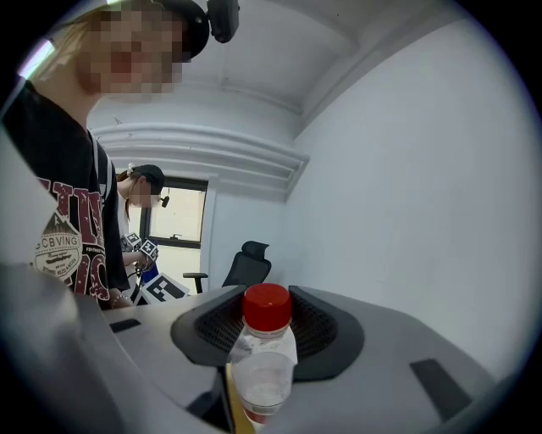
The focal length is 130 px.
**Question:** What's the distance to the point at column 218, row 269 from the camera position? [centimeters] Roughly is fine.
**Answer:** 149 cm

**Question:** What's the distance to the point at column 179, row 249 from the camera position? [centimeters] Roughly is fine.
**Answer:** 151 cm

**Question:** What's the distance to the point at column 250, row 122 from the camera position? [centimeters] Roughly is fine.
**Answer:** 154 cm

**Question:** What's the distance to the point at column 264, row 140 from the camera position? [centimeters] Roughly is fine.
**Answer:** 111 cm

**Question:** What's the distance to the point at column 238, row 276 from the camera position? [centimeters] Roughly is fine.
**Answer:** 125 cm

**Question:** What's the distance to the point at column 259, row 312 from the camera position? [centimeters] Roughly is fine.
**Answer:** 7 cm

